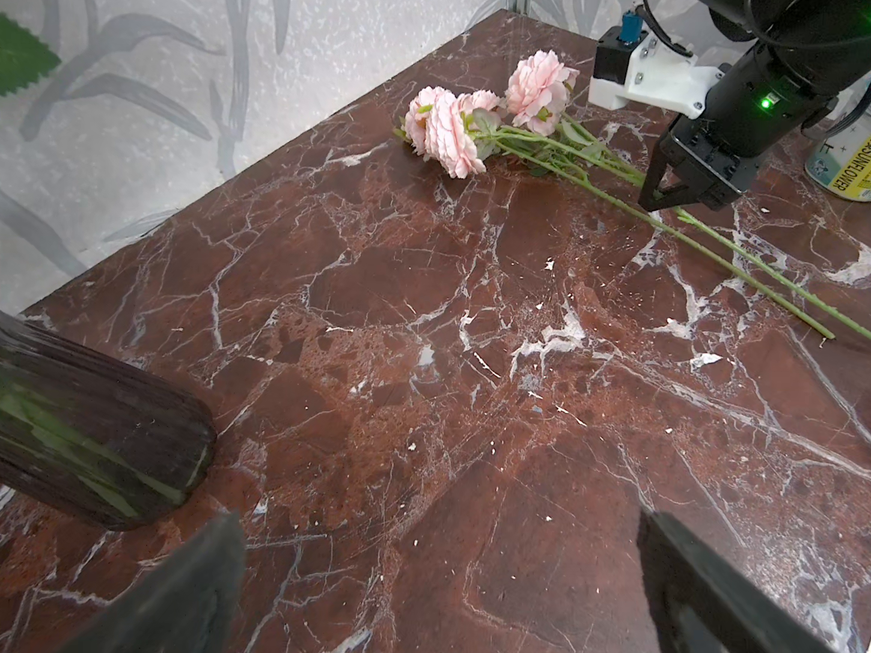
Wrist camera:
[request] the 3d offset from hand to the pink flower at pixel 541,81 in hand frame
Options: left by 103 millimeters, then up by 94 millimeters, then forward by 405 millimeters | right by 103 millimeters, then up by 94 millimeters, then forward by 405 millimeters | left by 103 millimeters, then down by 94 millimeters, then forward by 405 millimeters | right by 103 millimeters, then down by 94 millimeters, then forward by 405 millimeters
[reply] right by 103 millimeters, then up by 94 millimeters, then forward by 405 millimeters
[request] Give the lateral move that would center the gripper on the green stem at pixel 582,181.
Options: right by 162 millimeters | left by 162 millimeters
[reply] right by 162 millimeters
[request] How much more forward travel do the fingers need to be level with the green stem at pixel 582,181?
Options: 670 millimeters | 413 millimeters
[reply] 413 millimeters
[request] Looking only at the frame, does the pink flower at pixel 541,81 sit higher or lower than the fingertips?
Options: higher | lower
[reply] higher
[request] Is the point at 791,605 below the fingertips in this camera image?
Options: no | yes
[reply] yes
